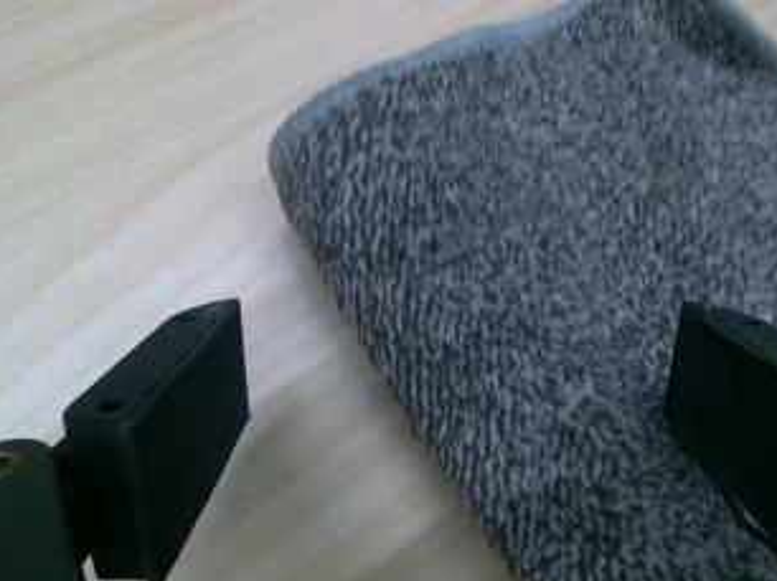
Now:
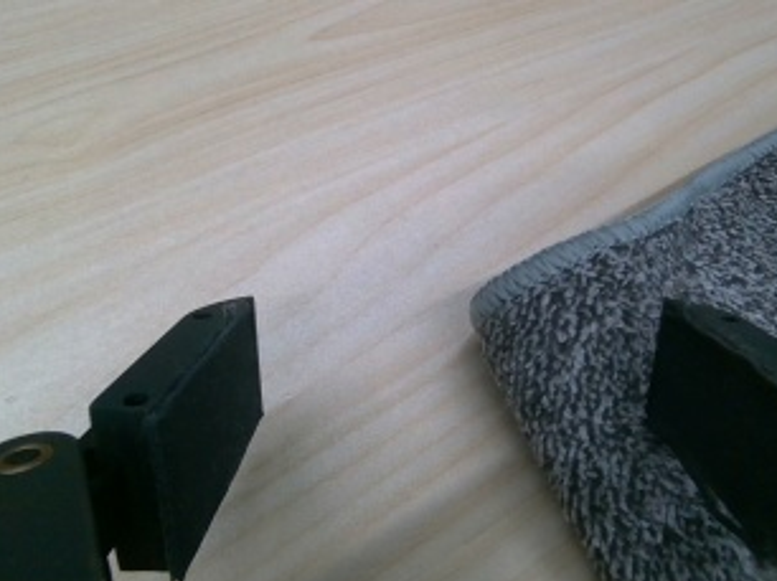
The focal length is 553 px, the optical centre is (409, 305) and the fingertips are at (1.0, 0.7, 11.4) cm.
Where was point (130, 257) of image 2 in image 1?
out of view
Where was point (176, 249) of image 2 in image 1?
[42, 210]
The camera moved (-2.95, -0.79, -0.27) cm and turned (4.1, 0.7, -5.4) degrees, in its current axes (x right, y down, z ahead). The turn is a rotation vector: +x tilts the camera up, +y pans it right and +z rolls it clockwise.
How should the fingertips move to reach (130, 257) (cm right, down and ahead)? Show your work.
Same point in image 1: out of view, so can't triangulate
Estimated depth ≈ 12.8 cm
Right of the camera = (x - centre x) * depth / focal length = (130 - 409) * 12.8 / 553 = -6.5 cm
Down from the camera = (y - centre y) * depth / focal length = (257 - 305) * 12.8 / 553 = -1.1 cm
From the fingertips = (right, down, depth) - fingertips = (-6.5, -1.1, 12.8) - (1.0, 0.7, 11.4) = (-7.5, -1.8, 1.4) cm
Is that point where the fingertips would close? no
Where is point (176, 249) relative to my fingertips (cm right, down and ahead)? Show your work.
Same point in image 1: (42, 210)
Lens distortion: small
Corrected for the turn = (42, 210) rotated by (-4.1, -0.7, 5.4) degrees = (45, 216)
Parallax in x = 45 - 176 = -131 px
Pixels from centre = 45 - 409 = -364 px
Depth = (focal length * move right - pixels from centre * move ahead) / parallax = (553 * (-2.95) - (-364) * (-0.27)) / (-131) = (-1631.35 - 98.28) / (-131) = -1729.63 / (-131) = 13.2 cm
Right of the camera = (x - centre x) * depth / focal length = (176 - 409) * 13.2 / 553 = -5.6 cm
Down from the camera = (y - centre y) * depth / focal length = (249 - 305) * 13.2 / 553 = -1.3 cm
From the fingertips = (right, down, depth) - fingertips = (-5.6, -1.3, 13.2) - (1.0, 0.7, 11.4) = (-6.6, -2.0, 1.8) cm
Is that point where the fingertips would close? no
